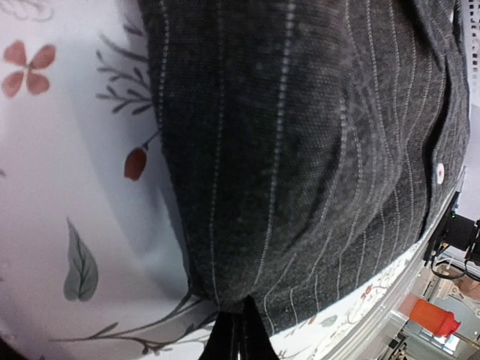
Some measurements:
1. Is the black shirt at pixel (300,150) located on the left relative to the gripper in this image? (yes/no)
no
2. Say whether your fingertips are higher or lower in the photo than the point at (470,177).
lower
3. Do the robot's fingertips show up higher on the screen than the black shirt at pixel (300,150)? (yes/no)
no
